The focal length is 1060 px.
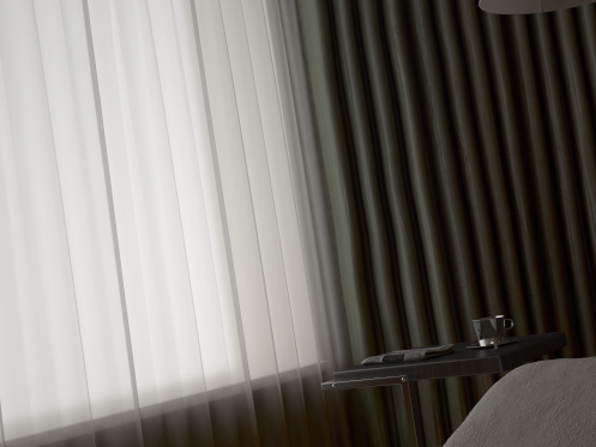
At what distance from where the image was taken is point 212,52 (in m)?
3.71

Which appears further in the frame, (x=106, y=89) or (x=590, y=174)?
(x=590, y=174)

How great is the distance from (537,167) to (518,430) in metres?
2.01

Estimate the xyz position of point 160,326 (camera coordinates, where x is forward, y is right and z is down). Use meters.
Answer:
(3.35, -0.43, 0.32)

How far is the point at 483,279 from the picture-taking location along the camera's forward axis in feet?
12.9

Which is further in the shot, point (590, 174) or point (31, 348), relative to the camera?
point (590, 174)

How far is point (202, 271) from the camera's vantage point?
352 cm

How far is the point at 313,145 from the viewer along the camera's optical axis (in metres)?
4.01

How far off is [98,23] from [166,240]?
714 millimetres

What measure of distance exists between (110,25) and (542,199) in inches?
68.2

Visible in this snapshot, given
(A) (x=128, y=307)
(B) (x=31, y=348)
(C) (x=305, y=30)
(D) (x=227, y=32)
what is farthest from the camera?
(C) (x=305, y=30)

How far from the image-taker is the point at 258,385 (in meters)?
3.65

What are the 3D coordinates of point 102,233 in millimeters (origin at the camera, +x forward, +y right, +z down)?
(3232, -584, 28)

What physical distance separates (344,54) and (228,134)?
0.59 m

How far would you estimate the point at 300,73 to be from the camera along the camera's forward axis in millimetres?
4007

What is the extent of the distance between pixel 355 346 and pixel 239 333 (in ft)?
1.88

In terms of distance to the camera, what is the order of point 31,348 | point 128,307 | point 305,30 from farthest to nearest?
point 305,30
point 128,307
point 31,348

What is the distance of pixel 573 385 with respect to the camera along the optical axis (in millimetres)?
2240

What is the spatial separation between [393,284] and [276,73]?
2.95 ft

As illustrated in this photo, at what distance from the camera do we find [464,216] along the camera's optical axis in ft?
12.9

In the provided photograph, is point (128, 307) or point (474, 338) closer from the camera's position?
point (128, 307)

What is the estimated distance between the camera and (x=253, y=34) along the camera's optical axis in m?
3.88

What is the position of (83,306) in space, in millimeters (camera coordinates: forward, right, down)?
(3181, -630, 243)
